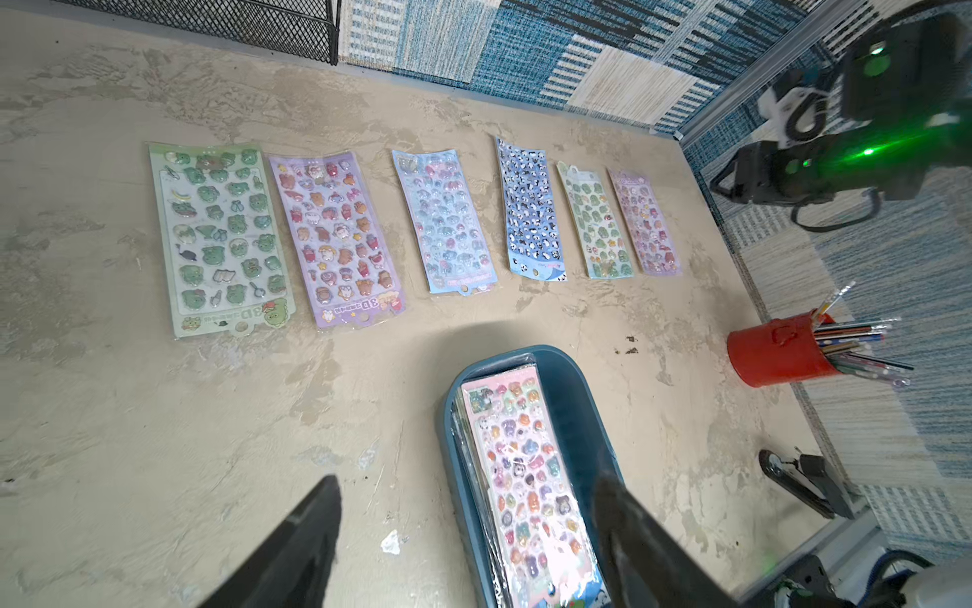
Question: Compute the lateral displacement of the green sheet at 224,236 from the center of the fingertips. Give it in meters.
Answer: 0.237 m left

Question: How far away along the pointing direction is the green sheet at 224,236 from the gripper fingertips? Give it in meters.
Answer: 0.256 m

